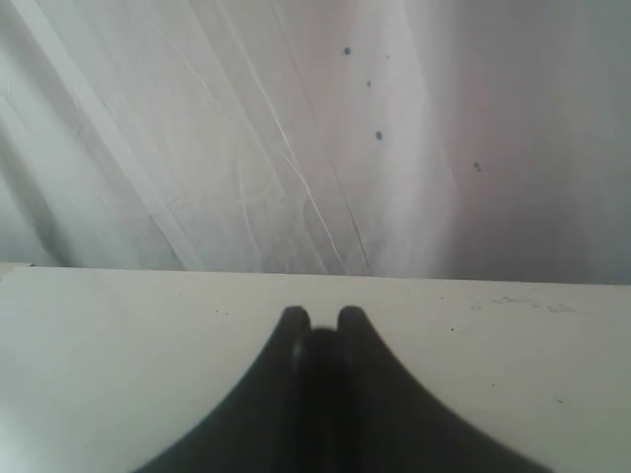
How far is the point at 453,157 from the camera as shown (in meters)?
0.52

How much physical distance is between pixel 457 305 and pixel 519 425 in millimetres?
151

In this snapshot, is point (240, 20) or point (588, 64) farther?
point (240, 20)

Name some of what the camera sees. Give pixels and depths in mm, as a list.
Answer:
- dark handle (322, 345): 100 mm

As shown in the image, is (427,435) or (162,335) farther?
(162,335)

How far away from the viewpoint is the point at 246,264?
2.610ft

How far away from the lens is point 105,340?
680 millimetres

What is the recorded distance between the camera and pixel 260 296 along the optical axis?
65.0cm

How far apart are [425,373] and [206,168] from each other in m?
0.43

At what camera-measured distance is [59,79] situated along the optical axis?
0.77 meters

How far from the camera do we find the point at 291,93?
57.5cm

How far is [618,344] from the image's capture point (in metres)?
0.41

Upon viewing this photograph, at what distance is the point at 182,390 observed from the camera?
1.758 ft

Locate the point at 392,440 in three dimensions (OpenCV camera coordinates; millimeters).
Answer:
(10, 30, 65)

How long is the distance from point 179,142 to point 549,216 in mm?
500

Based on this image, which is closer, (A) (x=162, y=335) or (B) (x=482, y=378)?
(B) (x=482, y=378)

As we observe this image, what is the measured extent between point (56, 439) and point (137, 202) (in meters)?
0.41

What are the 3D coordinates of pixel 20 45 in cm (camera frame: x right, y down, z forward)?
(-46.4, -26.7, 77.3)
